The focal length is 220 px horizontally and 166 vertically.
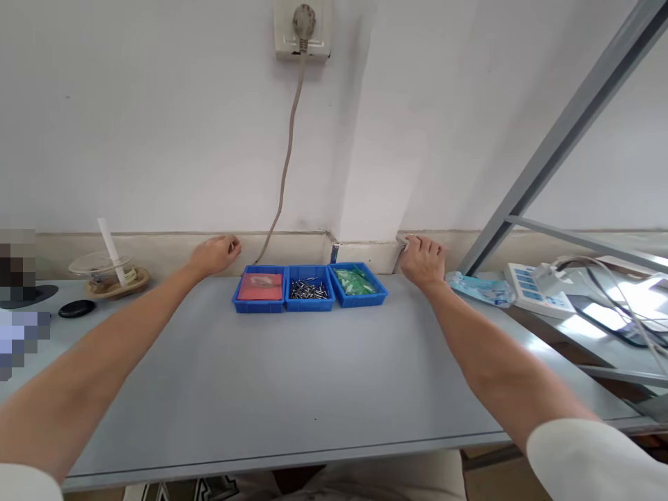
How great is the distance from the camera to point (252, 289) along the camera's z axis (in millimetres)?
429

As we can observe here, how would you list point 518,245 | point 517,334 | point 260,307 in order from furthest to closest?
point 518,245, point 517,334, point 260,307

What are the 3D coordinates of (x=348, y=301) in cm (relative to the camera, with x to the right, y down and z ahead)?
(2.7, 14.1, 46.4)

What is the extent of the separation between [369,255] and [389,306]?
17.6 cm

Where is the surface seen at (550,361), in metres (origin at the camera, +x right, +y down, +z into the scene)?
(0.362, 0.249, 0.419)

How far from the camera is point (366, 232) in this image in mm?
542

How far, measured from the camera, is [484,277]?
0.689 m

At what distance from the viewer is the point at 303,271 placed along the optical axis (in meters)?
0.554

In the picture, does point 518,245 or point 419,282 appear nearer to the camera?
point 419,282

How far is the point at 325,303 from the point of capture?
435mm

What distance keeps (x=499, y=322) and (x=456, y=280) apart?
13.7cm

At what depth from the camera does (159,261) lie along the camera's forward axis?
0.580m

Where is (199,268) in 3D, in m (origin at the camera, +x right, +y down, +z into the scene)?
(-0.264, 0.047, 0.405)

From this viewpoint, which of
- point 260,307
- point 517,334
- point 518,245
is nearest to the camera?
point 260,307

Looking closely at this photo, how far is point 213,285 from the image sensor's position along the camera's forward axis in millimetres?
503

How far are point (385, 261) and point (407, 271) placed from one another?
80mm

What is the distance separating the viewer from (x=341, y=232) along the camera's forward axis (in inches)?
21.00

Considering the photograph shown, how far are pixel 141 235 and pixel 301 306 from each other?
0.483m

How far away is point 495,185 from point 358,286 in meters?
0.488

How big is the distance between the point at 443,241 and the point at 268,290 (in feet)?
1.831

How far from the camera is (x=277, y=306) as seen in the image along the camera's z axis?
1.400ft

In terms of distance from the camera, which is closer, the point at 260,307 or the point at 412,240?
the point at 260,307
